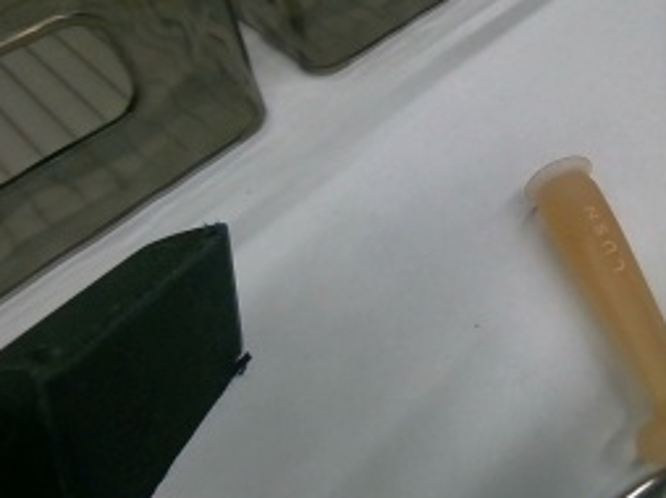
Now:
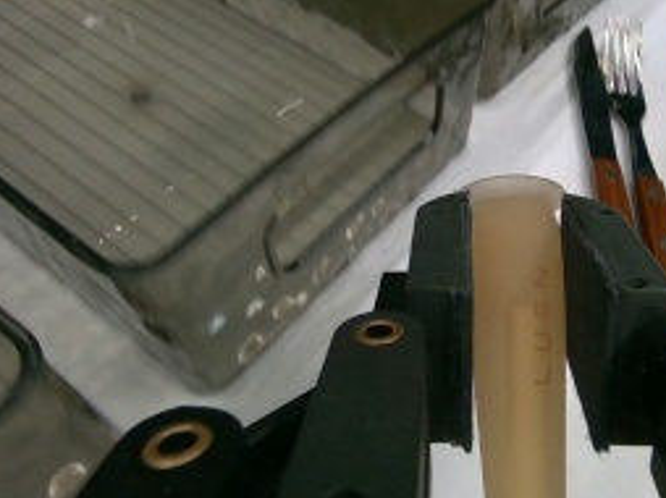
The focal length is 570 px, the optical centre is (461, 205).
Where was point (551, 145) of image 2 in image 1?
out of view
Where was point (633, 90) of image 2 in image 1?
out of view
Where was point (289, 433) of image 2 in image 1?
on the gripper
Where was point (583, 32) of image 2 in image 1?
out of view
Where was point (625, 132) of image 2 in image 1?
out of view
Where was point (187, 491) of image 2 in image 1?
on the gripper
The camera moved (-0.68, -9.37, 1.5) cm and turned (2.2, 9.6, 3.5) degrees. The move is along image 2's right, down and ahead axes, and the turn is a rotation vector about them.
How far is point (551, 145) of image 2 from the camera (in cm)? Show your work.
In image 1: out of view, so can't triangulate
Depth by eye ≈ 26.6 cm
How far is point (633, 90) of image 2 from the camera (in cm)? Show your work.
In image 1: out of view, so can't triangulate
Depth by eye ≈ 29.3 cm
